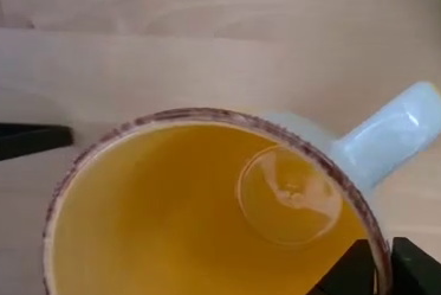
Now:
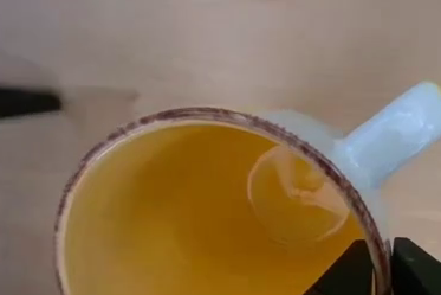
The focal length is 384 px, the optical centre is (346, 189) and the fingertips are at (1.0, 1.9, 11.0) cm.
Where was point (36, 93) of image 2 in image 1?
[47, 126]
